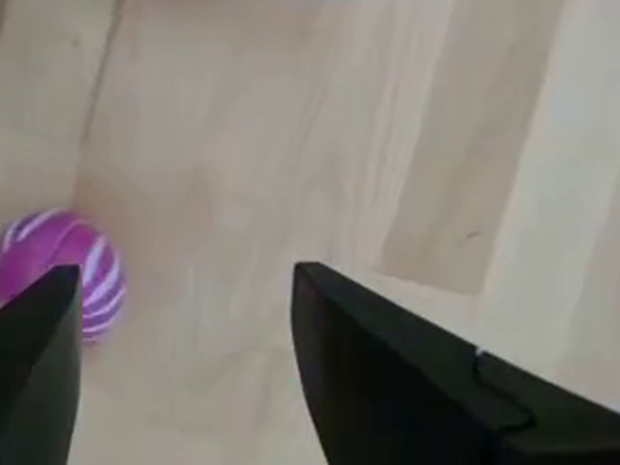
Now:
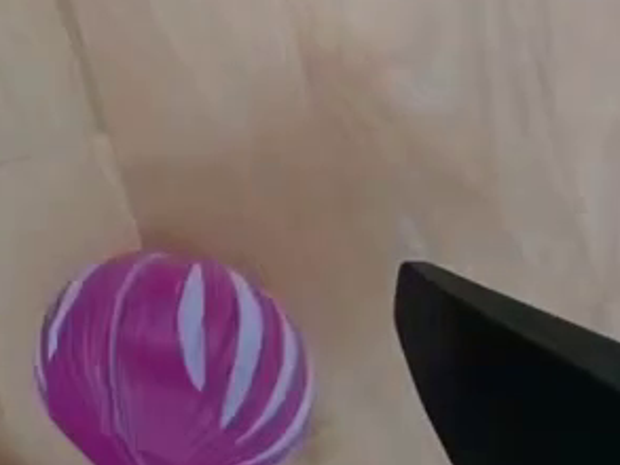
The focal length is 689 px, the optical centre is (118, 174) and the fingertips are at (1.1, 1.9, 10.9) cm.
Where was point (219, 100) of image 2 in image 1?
[142, 167]
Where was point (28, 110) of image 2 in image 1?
[50, 114]
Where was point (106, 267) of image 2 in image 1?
[60, 216]
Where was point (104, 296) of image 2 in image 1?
[54, 230]
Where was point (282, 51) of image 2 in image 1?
[185, 163]
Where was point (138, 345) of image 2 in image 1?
[63, 258]
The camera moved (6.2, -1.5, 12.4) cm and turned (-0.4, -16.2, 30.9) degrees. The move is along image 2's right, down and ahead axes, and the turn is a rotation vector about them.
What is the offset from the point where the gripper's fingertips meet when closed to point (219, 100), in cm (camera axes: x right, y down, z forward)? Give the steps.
Same point in image 1: (142, 167)
Lens distortion: small
Corrected for the turn = (142, 167) rotated by (0.4, 16.2, -30.9) degrees = (326, 97)
Disparity in x = 326 - 219 = 107 px
Pixels from centre = 326 - 118 = 208 px
Depth = (focal length × move right - pixels from centre × move ahead) / disparity = (689 × 6.2 - 208 × 12.4) / 107 = (4271.8 - 2579.2) / 107 = 1692.6 / 107 = 15.8 cm
Right of the camera = (x - centre x) × depth / focal length = (219 - 118) × 15.8 / 689 = 2.3 cm
Down from the camera = (y - centre y) × depth / focal length = (100 - 174) × 15.8 / 689 = -1.7 cm
From the fingertips = (right, down, depth) - fingertips = (2.3, -1.7, 15.8) - (1.1, 1.9, 10.9) = (1.2, -3.6, 4.9) cm
If I closed now, would that point be between the fingertips? no
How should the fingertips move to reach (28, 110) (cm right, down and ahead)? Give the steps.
Same point in image 1: (50, 114)
Lens distortion: small
Corrected for the turn = (50, 114) rotated by (0.4, 16.2, -30.9) degrees = (214, 101)
Disparity in x = 214 - 28 = 186 px
Pixels from centre = 214 - 118 = 96 px
Depth = (focal length × move right - pixels from centre × move ahead) / disparity = (689 × 6.2 - 96 × 12.4) / 186 = (4271.8 - 1190.4) / 186 = 3081.4 / 186 = 16.6 cm
Right of the camera = (x - centre x) × depth / focal length = (28 - 118) × 16.6 / 689 = -2.2 cm
Down from the camera = (y - centre y) × depth / focal length = (110 - 174) × 16.6 / 689 = -1.5 cm
From the fingertips = (right, down, depth) - fingertips = (-2.2, -1.5, 16.6) - (1.1, 1.9, 10.9) = (-3.3, -3.4, 5.7) cm
If I closed now, would that point be between the fingertips? no
